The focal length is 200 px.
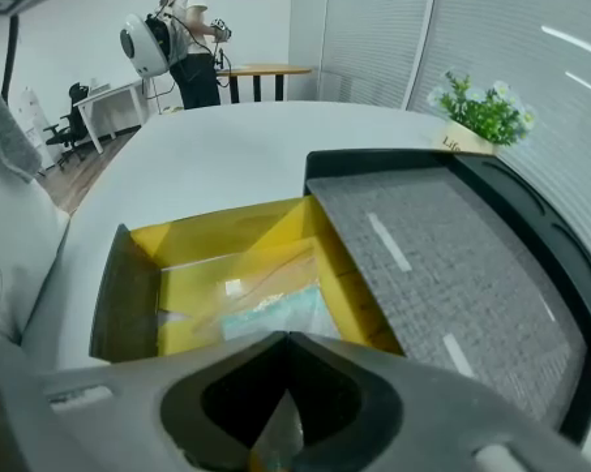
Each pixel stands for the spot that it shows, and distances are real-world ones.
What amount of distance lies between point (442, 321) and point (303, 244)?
0.110 metres

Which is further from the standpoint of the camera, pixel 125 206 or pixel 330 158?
pixel 125 206

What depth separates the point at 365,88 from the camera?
1024 millimetres

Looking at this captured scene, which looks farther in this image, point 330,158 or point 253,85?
point 253,85

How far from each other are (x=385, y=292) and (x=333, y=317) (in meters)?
0.056

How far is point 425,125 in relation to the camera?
491 millimetres

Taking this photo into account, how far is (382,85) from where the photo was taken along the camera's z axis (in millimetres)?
890

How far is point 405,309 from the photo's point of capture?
7.2cm

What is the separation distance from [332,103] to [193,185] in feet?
1.623

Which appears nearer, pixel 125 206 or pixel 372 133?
pixel 125 206

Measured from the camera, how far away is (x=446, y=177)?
14.3 centimetres

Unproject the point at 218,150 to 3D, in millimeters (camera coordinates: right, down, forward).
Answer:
(-117, -131, 274)

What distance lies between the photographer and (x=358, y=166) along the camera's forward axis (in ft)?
0.419

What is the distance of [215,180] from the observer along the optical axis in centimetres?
22.3

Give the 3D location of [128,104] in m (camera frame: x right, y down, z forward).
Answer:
(-2.342, -1.858, 1.945)

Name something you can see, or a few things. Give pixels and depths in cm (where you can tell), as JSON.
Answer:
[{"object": "drawer", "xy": [214, 227], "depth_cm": 12.3}, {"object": "thin clear packet", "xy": [269, 313]}]

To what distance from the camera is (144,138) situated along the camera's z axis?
1.032 feet

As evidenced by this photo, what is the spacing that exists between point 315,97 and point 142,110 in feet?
7.437
